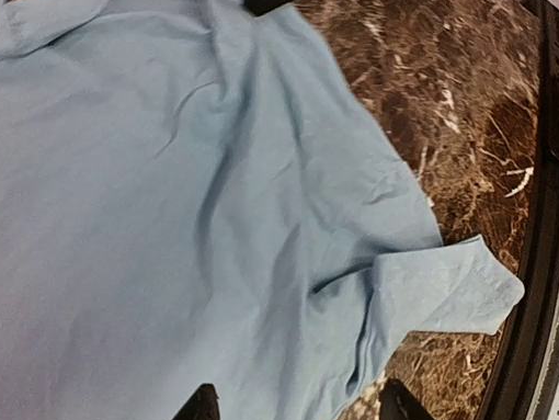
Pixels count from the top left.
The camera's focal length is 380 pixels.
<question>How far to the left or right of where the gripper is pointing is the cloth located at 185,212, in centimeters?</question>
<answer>left: 6.6</answer>
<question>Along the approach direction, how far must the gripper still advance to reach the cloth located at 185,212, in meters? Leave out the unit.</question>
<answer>0.131</answer>
